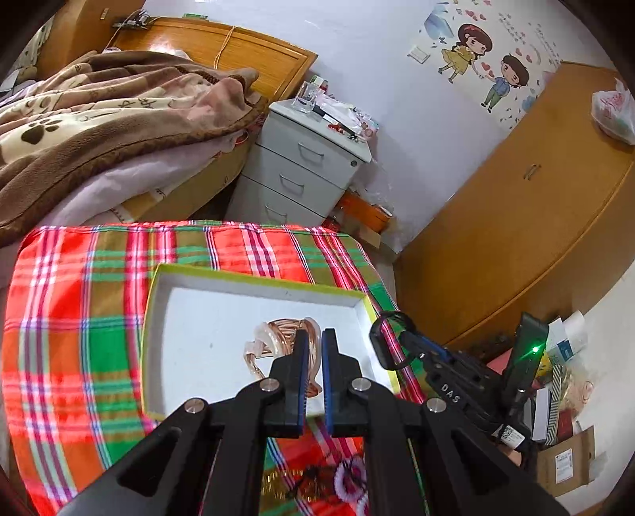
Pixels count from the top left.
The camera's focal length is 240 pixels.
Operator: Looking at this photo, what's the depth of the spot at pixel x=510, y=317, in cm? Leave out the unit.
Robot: 67.1
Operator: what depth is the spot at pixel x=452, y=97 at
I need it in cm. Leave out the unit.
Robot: 86.3
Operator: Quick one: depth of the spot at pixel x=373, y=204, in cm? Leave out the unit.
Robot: 118.5
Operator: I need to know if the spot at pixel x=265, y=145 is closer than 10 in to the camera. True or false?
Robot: false
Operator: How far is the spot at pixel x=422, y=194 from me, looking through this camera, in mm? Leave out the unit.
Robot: 1265
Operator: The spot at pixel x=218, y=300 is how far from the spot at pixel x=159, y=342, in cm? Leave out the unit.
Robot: 8.5
